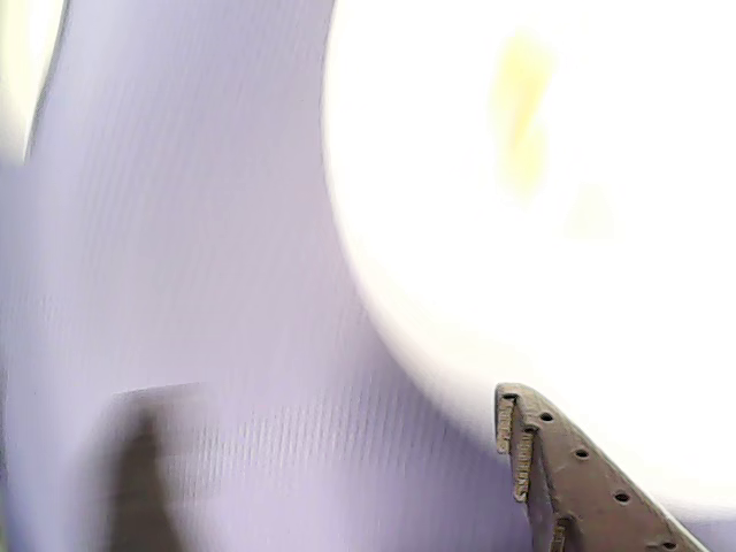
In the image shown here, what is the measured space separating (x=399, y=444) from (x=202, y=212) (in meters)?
0.138

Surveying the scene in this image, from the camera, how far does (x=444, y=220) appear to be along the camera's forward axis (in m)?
0.247

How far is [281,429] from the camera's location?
277 mm

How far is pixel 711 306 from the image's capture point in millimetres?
206

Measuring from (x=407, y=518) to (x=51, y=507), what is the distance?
28.0 centimetres

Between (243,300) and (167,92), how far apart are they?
4.41 inches

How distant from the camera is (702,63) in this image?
19.3 cm

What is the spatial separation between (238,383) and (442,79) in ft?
0.536

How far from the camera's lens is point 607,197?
221 millimetres

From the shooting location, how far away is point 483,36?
0.236m

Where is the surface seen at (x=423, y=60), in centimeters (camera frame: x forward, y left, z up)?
(24.6, -0.4, 8.6)

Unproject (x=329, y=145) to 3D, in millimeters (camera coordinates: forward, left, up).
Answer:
(259, 35, 53)

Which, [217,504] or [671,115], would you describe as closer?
[671,115]

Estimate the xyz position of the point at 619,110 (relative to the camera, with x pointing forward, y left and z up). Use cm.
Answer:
(21.3, -7.5, 5.9)

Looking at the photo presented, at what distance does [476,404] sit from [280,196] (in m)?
0.120

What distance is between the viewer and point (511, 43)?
23.1 centimetres

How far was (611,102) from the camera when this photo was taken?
0.215 meters

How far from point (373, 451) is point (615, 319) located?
4.60 inches

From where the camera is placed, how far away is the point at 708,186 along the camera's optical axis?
0.201 metres
